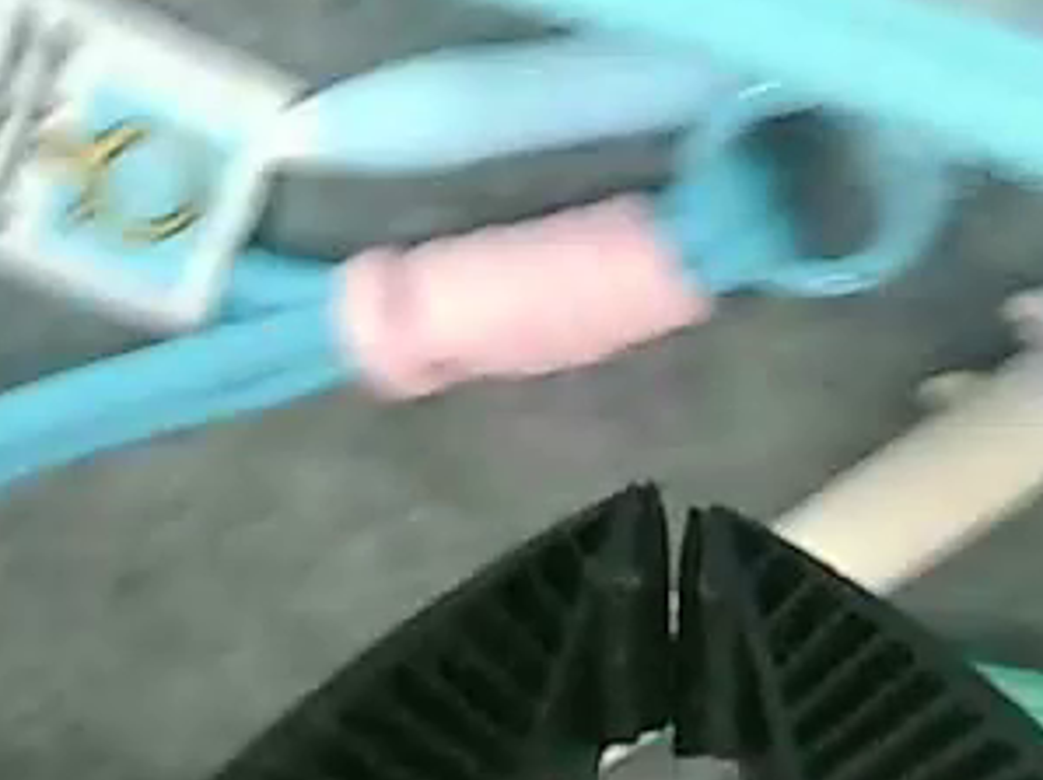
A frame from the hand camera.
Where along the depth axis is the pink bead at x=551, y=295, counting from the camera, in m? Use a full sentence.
The depth of the pink bead at x=551, y=295 is 0.161 metres.
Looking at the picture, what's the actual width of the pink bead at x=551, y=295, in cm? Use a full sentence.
To fit around the pink bead at x=551, y=295, the fingers should spread 1.6 centimetres.
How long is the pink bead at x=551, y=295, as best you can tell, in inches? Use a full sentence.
The longest visible dimension of the pink bead at x=551, y=295 is 1.4 inches.
